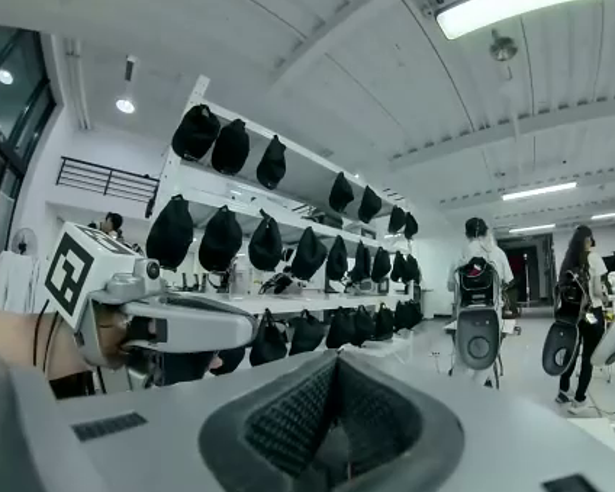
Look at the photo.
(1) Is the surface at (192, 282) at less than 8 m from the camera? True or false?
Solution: true
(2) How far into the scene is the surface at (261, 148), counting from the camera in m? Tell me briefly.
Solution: 1.19 m.
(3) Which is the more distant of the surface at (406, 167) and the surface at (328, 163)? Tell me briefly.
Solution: That would be the surface at (406, 167).
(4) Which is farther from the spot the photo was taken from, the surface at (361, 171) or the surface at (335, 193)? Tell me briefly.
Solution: the surface at (361, 171)
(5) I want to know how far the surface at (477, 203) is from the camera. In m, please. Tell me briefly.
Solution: It's 3.51 m away.
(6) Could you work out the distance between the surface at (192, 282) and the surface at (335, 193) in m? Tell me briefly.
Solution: Straight line: 6.27 m.
